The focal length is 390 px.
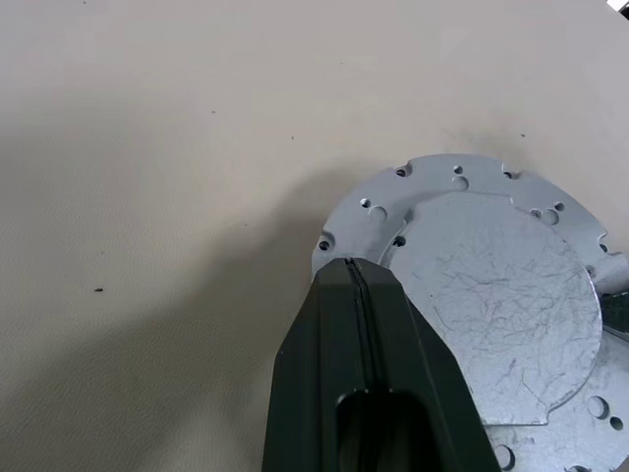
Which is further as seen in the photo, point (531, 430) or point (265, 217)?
point (265, 217)

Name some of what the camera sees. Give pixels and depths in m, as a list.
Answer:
- light-grey metal disc lid (491, 296): 0.095 m

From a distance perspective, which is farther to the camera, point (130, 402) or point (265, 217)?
point (265, 217)

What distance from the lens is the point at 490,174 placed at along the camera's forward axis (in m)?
0.12

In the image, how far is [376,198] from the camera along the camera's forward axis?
4.38 inches

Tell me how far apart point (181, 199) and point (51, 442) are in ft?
0.24

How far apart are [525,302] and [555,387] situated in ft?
0.07

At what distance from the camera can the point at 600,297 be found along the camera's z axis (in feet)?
0.32

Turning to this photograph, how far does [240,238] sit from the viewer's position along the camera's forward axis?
12.8cm

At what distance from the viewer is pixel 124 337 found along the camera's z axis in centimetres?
10.3

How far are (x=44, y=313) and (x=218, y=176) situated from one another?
0.07 m

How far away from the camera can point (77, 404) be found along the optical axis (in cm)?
9.3

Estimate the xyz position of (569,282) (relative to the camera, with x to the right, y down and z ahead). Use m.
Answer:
(0.063, 0.011, 0.096)

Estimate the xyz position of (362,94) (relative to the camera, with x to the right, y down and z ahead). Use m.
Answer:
(0.022, -0.068, 0.184)

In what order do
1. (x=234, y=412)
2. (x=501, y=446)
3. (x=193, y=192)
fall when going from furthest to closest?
(x=193, y=192) > (x=234, y=412) > (x=501, y=446)

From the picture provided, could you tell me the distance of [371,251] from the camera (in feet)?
0.34

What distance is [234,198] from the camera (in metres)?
0.13

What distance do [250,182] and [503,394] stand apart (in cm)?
10.0
